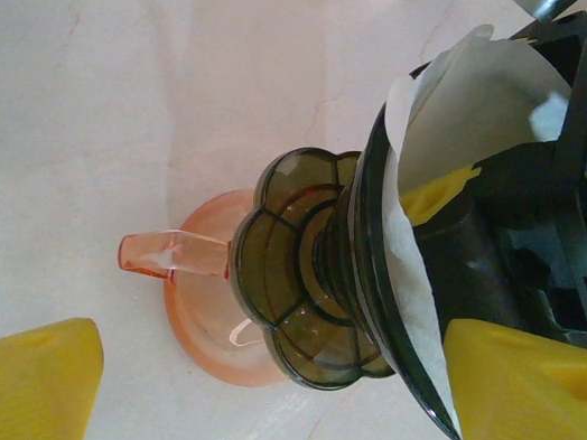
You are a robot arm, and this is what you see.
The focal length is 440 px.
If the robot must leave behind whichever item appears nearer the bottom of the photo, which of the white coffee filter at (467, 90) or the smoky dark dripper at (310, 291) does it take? The white coffee filter.
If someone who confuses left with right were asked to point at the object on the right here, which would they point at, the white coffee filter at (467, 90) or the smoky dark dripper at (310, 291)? The smoky dark dripper.
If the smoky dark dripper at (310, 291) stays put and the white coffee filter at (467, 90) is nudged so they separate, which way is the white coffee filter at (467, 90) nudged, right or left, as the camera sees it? Right.
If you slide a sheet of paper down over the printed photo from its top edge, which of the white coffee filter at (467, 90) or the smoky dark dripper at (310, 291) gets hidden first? The white coffee filter.
